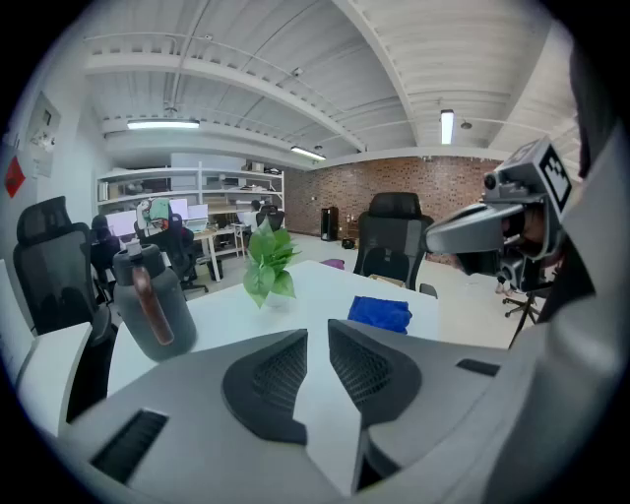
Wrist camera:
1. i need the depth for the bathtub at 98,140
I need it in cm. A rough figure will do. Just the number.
No bathtub visible.
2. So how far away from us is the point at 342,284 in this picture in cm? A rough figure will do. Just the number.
53
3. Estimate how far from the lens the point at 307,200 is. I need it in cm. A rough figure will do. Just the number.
527
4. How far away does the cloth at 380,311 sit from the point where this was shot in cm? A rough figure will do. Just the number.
37
